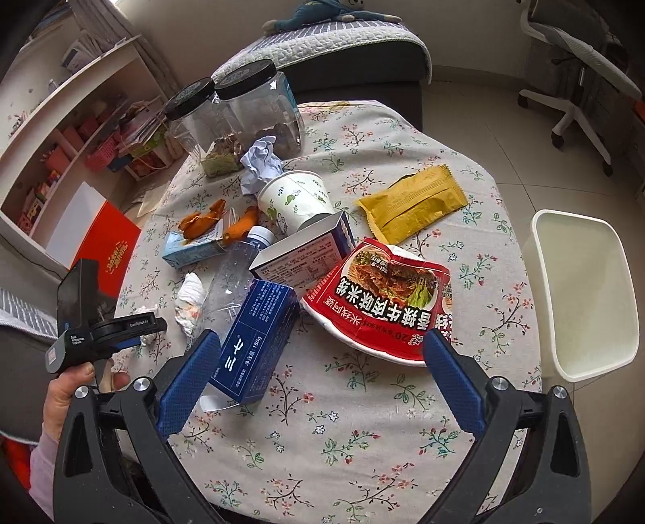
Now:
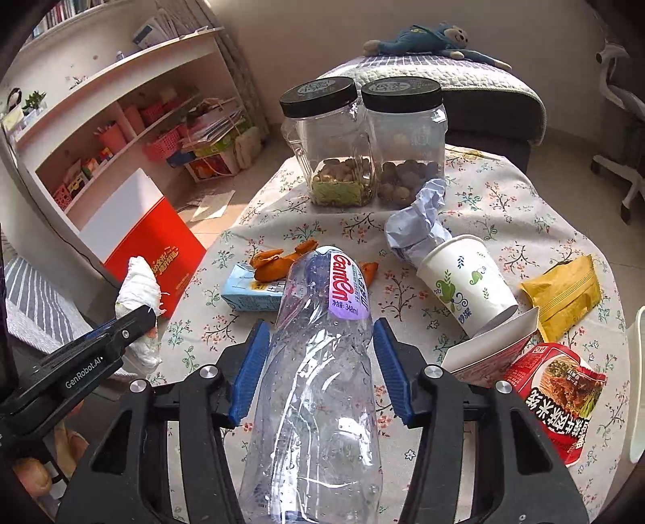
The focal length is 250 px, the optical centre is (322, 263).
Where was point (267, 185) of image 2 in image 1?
[179, 171]
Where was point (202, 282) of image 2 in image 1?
[137, 256]
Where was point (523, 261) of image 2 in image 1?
[368, 182]
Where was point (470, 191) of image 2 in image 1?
[326, 136]
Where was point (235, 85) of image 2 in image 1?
[158, 85]
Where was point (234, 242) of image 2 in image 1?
[156, 221]
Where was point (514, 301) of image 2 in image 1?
[327, 212]
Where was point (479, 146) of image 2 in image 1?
[365, 95]
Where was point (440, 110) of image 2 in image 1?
[273, 82]
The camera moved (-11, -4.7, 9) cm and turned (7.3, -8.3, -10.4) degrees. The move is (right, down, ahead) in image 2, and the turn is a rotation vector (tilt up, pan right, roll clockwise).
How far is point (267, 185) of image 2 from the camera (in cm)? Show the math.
Match in image 1: (179, 171)
Lens distortion: too large to triangulate
Depth ≈ 43.8 cm
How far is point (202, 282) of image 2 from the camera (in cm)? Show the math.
Match in image 1: (137, 256)
Lens distortion: too large to triangulate
Depth ≈ 32.3 cm
